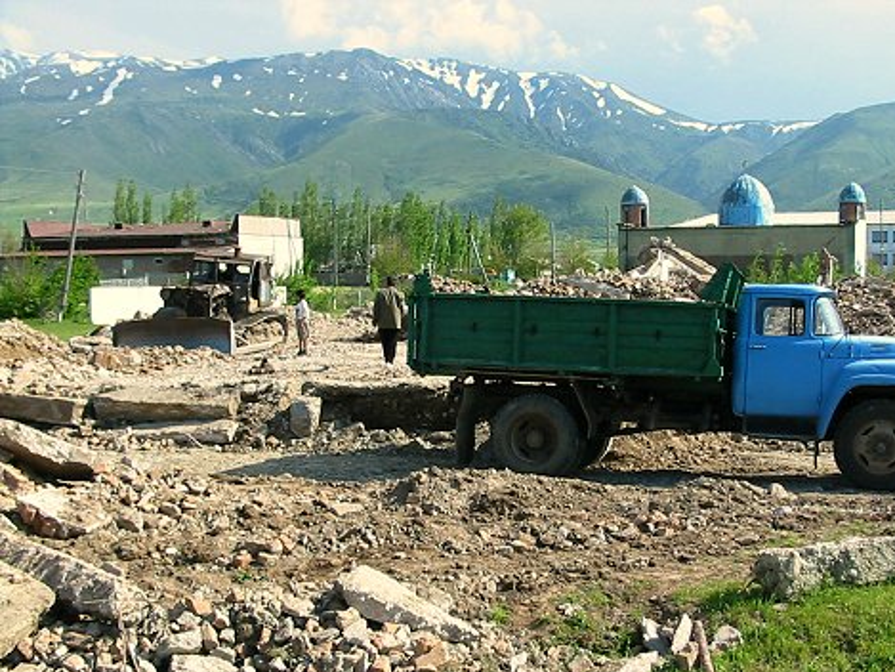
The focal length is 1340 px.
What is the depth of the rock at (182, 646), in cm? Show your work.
Edges: (156, 649), (202, 640)
Physical size ≈ 26.8 cm
Apparent size = sqrt((202 - 156)^2 + (649 - 640)^2) = 47 px
Distance = focal length * physical size / apparent size = 1340 * 26.8 / 47 = 764.1 cm
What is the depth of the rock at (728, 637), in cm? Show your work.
Edges: (710, 639), (743, 639)
Physical size ≈ 20.0 cm
Apparent size = 743 - 710 = 33 px
Distance = focal length * physical size / apparent size = 1340 * 20.0 / 33 = 812.1 cm
